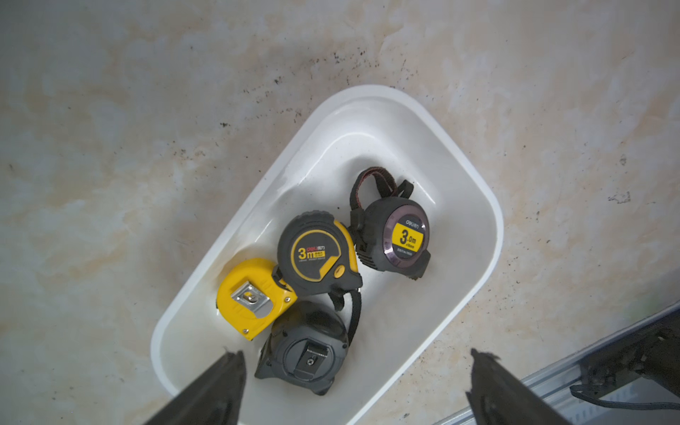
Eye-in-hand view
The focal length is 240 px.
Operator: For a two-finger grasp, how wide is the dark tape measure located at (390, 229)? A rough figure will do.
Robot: I'd estimate 6 centimeters.
